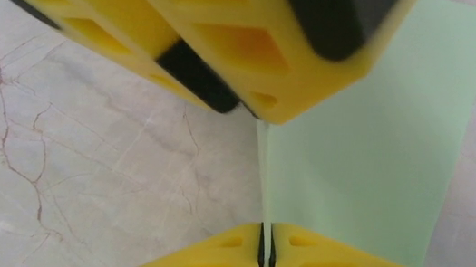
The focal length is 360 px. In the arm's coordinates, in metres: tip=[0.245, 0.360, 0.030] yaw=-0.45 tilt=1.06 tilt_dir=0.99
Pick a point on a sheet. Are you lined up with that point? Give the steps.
Sheet: at (383, 133)
Spot straight below the gripper: (251, 256)
Offset right in the image: about 0.054 m
Offset up in the image: about 0.049 m
Image right, in the arm's axes = (cos(yaw), sin(yaw)) = (cos(-0.45), sin(-0.45)) = (0.900, -0.435)
Image up, in the arm's axes = (-sin(yaw), cos(yaw)) = (0.435, 0.900)
Move = offset right * image right + offset up * image up = 0.054 * (0.900, -0.435) + 0.049 * (0.435, 0.900) = (0.070, 0.021) m
New position = tip + move = (0.245, 0.360) + (0.070, 0.021) = (0.315, 0.381) m
Length of the move = sqrt(0.070^2 + 0.021^2) = 0.073 m
Lined up (within 0.02 m)? 0.073 >= 0.02, so no
